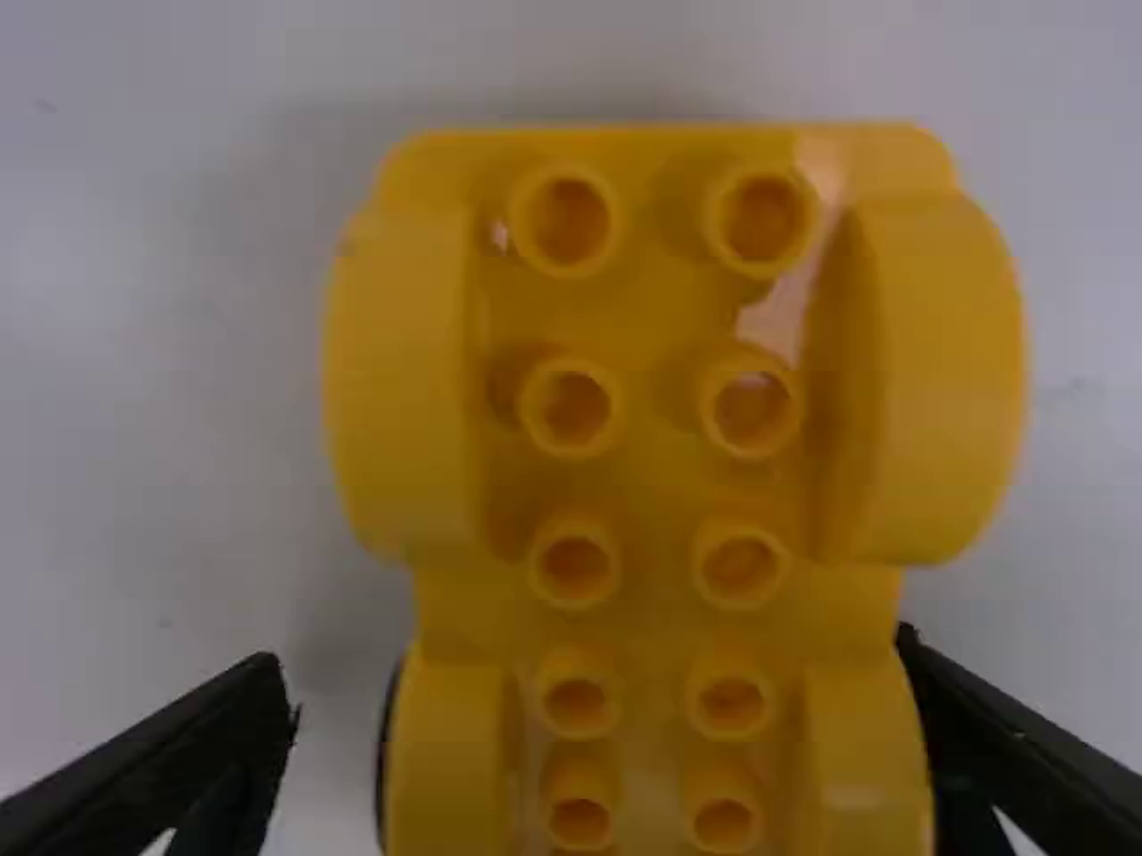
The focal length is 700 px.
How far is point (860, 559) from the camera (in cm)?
6.3
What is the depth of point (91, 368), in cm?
8.7
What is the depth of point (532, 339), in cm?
6.5
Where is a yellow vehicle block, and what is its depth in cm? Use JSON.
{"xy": [653, 355], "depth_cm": 6.5}
